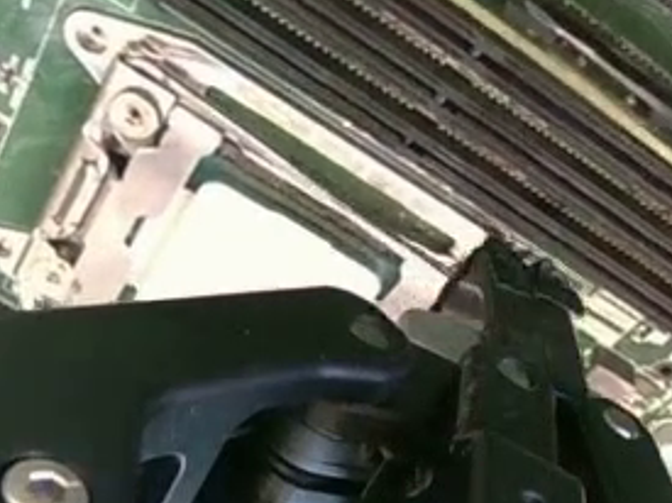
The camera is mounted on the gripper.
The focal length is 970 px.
delta depth pixel (x=108, y=15) vs pixel (x=74, y=421)? In centimeters, please. 9.3 cm
What's the camera depth reading for pixel (x=357, y=225)? In centimeters, please. 18.2 cm
In this image, which is closer: pixel (x=377, y=357) or pixel (x=377, y=150)? Pixel (x=377, y=357)
Looking at this photo, what's the depth of pixel (x=362, y=218)? In centimeters, please. 18.1 cm
distance pixel (x=377, y=357) and pixel (x=108, y=15)
In centimeters, please. 9.2 cm
What's the depth to pixel (x=565, y=106)? In centimeters, please. 16.1 cm
